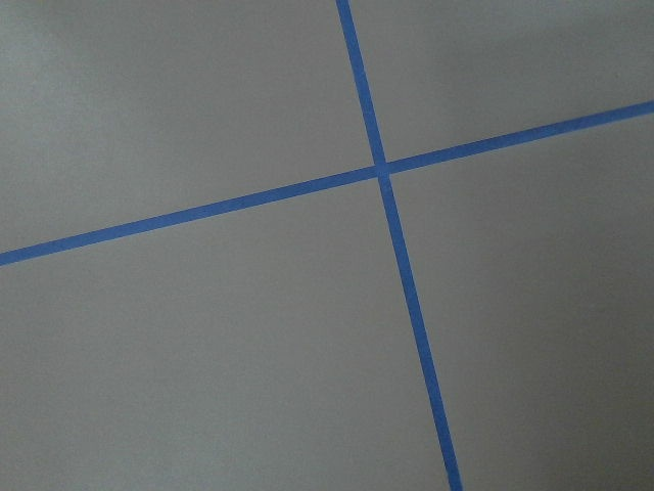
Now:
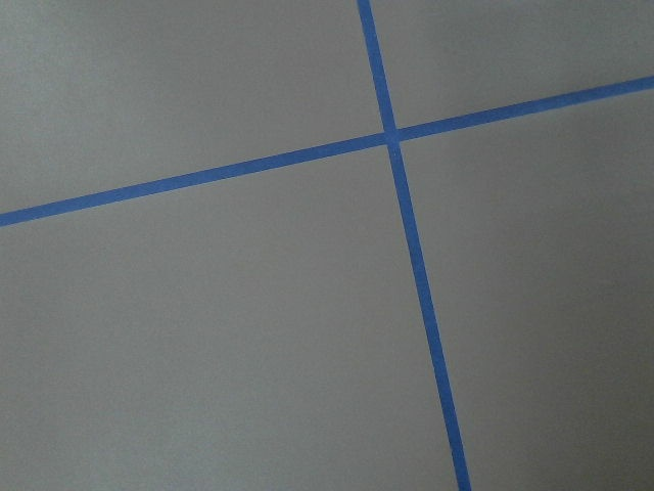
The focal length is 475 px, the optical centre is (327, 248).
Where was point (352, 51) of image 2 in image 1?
[341, 89]
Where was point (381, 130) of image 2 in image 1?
[372, 164]
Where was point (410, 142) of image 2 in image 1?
[399, 174]
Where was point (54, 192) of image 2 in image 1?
[56, 230]
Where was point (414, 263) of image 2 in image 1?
[407, 292]
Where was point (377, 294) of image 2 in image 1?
[372, 322]
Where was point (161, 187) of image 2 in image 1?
[160, 223]
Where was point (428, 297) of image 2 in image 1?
[422, 324]
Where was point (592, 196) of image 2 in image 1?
[578, 223]
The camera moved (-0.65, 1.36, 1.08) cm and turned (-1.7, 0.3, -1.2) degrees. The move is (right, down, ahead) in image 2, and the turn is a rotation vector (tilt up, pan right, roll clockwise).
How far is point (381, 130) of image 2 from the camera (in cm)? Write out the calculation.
In image 1: (372, 164)
Lens distortion: small
Without the rotation = (372, 164) rotated by (1.7, -0.3, 1.2) degrees = (372, 150)
Parallax in y = 150 - 130 = 20 px
Pixels from centre = 150 - 248 = -98 px
Depth = (focal length · move down - pixels from centre · move ahead) / parallax = (475 · 1.36 - (-98) · 1.08) / 20 = (646 - (-105.84)) / 20 = 751.84 / 20 = 37.6 cm
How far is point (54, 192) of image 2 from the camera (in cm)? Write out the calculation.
In image 1: (56, 230)
Lens distortion: small
Without the rotation = (56, 230) rotated by (1.7, -0.3, 1.2) degrees = (53, 210)
Parallax in y = 210 - 192 = 18 px
Pixels from centre = 210 - 248 = -38 px
Depth = (focal length · move down - pixels from centre · move ahead) / parallax = (475 · 1.36 - (-38) · 1.08) / 18 = (646 - (-41.04)) / 18 = 687.04 / 18 = 38.2 cm
